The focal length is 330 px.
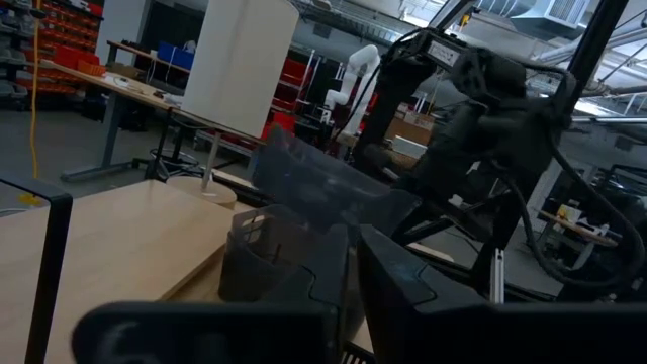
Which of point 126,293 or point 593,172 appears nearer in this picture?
point 126,293

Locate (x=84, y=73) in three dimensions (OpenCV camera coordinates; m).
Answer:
(-1.843, -0.854, 2.468)

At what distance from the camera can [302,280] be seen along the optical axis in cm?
6.7

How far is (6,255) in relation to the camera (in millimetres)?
281

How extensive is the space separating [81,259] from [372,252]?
34.9 cm

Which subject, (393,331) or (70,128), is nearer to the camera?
(393,331)

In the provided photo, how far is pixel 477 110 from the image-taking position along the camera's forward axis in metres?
0.402

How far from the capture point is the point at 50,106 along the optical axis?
356.6cm

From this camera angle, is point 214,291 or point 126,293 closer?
point 126,293

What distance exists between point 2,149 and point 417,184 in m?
3.231

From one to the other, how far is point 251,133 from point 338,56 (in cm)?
392.2

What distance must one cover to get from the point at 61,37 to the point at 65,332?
4.621 m

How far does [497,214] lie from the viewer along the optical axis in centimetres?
71.4

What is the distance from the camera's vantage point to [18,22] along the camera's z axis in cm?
328.2

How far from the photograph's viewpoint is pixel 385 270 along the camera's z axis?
0.243 feet

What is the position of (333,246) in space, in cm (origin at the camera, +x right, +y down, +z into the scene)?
(0.2, 1.6, 8.6)

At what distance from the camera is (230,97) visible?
22.69 inches
